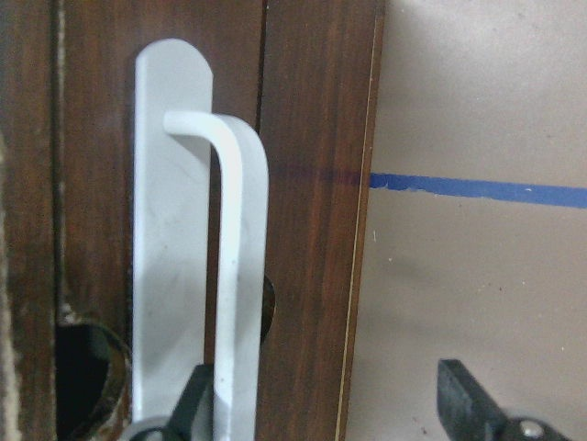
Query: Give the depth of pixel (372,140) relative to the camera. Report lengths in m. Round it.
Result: 0.27 metres
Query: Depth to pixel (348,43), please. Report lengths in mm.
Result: 223 millimetres
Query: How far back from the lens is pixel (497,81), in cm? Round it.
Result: 23 centimetres
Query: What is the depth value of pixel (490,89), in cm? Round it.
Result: 23 centimetres
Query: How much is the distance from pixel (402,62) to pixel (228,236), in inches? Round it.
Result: 7 inches
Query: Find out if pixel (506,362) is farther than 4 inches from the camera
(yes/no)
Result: Yes
